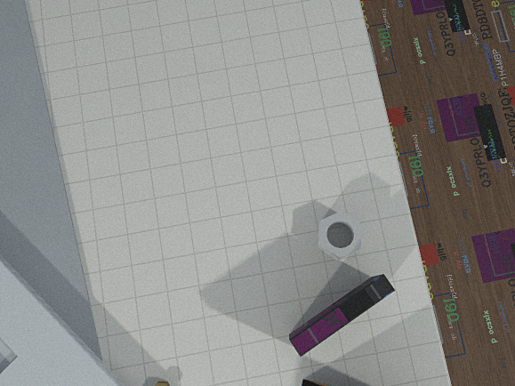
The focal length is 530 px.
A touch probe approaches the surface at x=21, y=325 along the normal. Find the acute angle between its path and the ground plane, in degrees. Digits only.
90
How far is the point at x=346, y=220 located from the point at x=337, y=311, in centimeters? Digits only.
6.3
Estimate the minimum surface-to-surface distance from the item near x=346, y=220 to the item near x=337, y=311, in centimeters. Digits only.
1.8
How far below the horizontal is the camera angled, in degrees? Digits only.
78
